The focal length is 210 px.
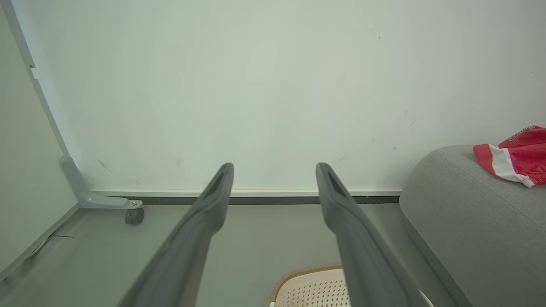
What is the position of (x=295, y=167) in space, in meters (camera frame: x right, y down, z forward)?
(0.078, 0.021, 0.748)

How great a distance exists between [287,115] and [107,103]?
546 mm

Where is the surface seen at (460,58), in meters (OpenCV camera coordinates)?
(0.564, -0.314, 0.595)

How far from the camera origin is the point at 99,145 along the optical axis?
2.159 feet

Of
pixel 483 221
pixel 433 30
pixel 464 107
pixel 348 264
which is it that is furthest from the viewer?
pixel 464 107

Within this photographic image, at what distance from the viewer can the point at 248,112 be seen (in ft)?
2.102

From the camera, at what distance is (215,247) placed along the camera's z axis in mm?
654

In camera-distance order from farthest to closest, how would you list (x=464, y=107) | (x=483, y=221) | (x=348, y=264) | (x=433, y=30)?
1. (x=464, y=107)
2. (x=433, y=30)
3. (x=483, y=221)
4. (x=348, y=264)

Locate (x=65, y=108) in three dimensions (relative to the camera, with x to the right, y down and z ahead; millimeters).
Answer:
(-639, -164, 593)

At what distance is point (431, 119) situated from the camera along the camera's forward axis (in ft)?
2.257

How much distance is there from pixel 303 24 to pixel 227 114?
1.078 ft

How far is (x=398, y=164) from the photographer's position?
76.7 centimetres

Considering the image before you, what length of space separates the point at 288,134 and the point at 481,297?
615mm

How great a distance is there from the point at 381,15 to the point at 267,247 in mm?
750

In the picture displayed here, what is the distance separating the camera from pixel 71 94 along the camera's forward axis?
0.576m

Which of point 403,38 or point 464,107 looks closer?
point 403,38

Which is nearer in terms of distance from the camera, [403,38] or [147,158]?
[403,38]

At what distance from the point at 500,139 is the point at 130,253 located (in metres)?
1.359

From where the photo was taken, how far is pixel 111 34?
51.5 centimetres

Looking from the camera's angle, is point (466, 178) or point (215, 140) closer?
point (466, 178)

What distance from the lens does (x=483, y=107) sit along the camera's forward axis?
676mm

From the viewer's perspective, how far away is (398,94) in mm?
640

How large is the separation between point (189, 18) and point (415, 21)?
23.93 inches
